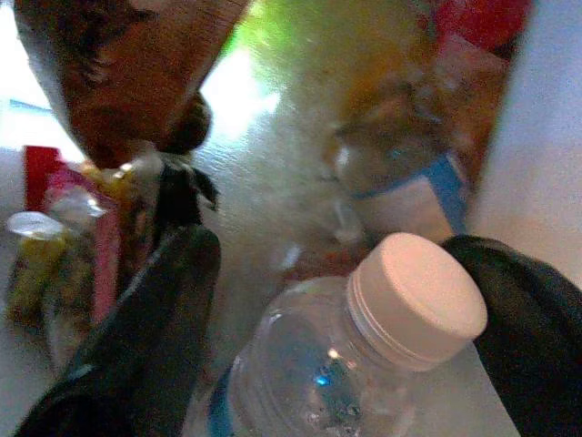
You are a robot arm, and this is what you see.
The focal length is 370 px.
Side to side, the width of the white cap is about 2.6 centimeters.
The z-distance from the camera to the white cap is 7.2 centimeters.
